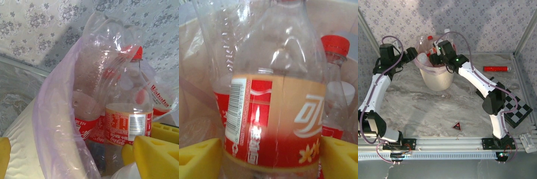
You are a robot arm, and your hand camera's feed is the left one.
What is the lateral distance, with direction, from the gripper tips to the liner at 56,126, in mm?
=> I'd say 11 millimeters to the left.
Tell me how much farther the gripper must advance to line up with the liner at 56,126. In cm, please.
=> 2.0 centimeters along the approach axis.
